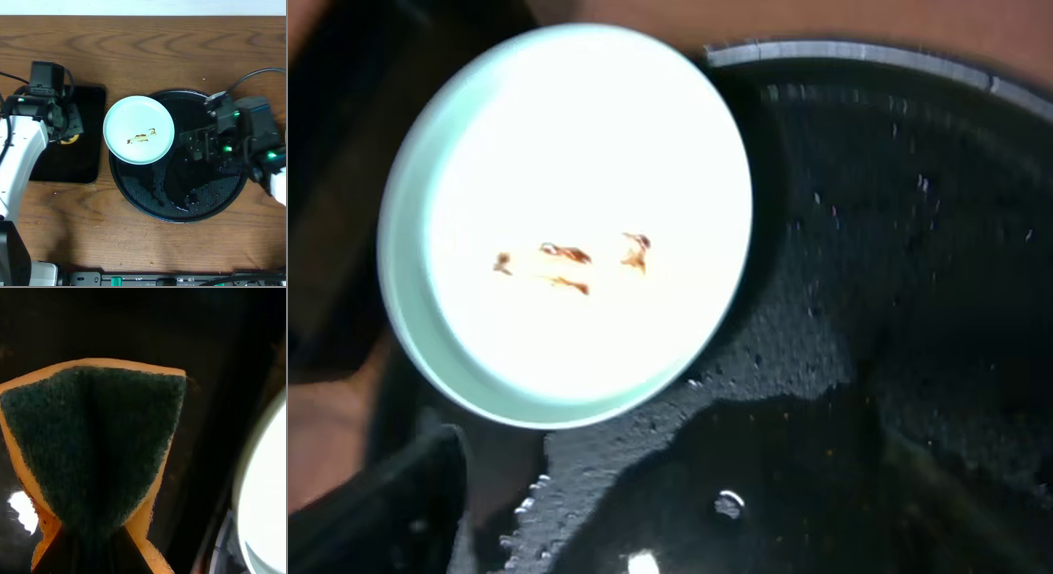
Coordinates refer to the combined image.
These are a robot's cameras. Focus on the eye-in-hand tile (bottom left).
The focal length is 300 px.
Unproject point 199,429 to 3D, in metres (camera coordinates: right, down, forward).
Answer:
(0.037, -0.001, 0.212)

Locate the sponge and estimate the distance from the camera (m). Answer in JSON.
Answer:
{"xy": [86, 435], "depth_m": 0.083}

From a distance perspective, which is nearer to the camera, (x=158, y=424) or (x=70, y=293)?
(x=158, y=424)

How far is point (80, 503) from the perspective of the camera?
0.077 m

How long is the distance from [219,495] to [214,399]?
2.55 inches

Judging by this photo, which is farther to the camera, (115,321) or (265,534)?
(265,534)

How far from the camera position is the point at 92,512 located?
77mm

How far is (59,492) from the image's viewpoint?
7.7cm

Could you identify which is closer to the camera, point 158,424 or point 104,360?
point 158,424

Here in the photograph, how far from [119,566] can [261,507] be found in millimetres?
177

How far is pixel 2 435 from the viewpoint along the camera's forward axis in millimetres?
185

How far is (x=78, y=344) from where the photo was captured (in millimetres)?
187

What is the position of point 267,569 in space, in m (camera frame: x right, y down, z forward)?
(0.085, 0.097, 0.225)

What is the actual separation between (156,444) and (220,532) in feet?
0.524

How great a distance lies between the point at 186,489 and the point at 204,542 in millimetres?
40

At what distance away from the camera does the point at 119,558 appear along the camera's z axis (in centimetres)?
6.6

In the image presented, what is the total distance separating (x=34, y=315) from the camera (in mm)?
179

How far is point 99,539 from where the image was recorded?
7.5 cm
